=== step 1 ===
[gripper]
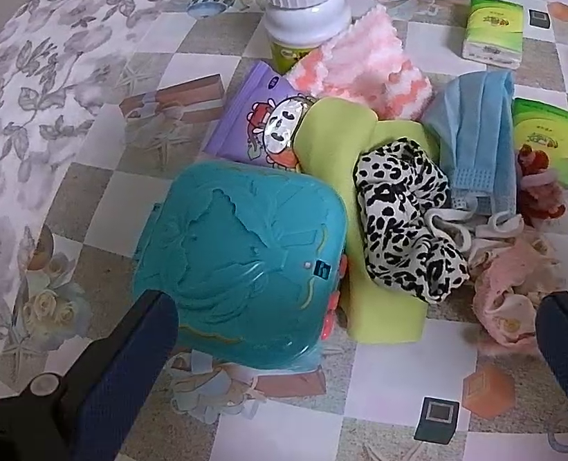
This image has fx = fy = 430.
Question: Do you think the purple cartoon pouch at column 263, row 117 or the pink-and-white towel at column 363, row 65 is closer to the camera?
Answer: the purple cartoon pouch

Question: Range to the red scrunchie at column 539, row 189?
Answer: around 20.1 centimeters

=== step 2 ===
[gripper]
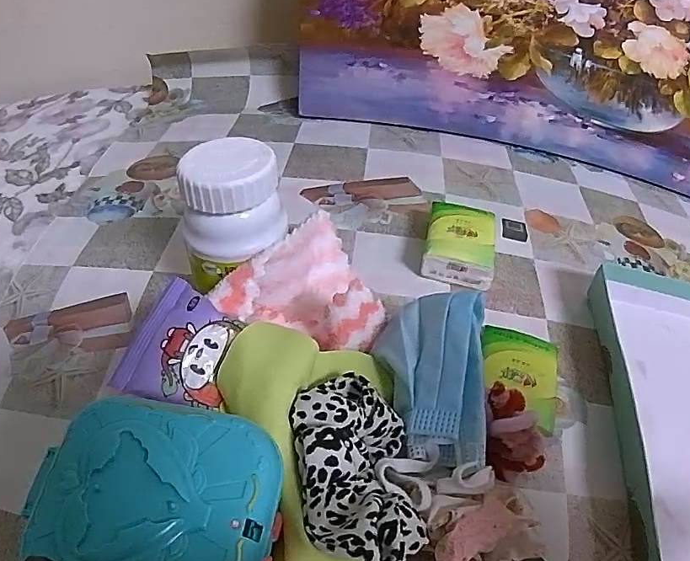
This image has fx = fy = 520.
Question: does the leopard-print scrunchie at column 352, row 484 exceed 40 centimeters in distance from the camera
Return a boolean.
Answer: false

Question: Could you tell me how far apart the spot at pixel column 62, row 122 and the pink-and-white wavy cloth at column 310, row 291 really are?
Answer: around 43.9 centimeters

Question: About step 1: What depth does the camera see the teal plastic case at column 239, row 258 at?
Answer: around 16.7 centimeters

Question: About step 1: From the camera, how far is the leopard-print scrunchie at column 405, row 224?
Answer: around 20.7 centimeters

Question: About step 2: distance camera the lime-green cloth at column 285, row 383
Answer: around 23.1 centimeters

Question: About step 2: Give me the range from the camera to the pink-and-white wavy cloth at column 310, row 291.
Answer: around 32.1 centimeters

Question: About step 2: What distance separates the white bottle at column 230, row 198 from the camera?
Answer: around 25.2 centimeters

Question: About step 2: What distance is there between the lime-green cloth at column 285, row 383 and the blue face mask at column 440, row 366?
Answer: around 7.4 centimeters

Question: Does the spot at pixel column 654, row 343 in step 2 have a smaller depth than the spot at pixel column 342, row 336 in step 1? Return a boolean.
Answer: false

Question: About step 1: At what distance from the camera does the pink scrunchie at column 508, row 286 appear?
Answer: around 19.1 centimeters

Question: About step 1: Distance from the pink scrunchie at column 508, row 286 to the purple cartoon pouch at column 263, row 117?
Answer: around 16.4 centimeters

